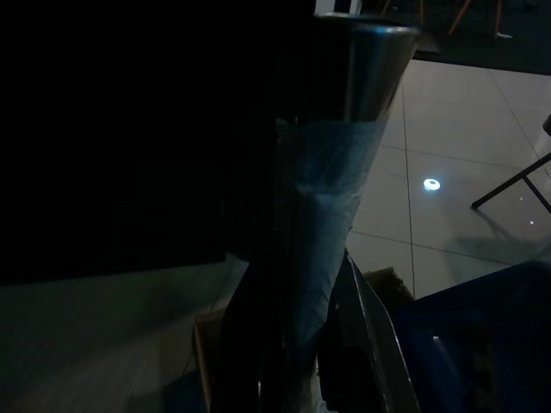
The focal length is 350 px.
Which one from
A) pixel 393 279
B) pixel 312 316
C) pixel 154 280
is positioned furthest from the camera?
pixel 154 280

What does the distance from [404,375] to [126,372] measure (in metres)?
0.868

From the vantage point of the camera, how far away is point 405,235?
109.7 cm

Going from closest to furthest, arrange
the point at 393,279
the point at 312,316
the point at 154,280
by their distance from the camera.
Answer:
the point at 312,316, the point at 393,279, the point at 154,280

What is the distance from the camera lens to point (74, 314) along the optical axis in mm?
857

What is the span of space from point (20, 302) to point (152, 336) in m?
0.365

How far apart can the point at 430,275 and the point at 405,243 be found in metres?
0.126

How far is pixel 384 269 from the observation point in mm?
780

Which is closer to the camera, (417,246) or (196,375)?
(196,375)

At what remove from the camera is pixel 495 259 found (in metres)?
1.032

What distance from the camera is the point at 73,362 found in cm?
78.9

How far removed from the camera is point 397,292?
0.754 meters

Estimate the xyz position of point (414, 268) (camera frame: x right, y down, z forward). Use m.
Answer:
(0.412, 0.175, 1.001)

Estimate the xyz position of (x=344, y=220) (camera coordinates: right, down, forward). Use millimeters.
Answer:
(13, 2, 63)

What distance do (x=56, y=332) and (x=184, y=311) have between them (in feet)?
1.004

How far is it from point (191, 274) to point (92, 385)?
0.330 meters

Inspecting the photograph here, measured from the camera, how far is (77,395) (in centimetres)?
75.0

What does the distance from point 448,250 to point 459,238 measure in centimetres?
7.7

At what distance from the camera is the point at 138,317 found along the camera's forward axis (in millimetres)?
856

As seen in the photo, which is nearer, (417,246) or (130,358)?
(130,358)

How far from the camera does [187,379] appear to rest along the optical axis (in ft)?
2.517

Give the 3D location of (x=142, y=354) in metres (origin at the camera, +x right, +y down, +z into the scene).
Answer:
(-0.305, 0.341, 0.798)

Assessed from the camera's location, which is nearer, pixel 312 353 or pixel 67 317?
pixel 312 353
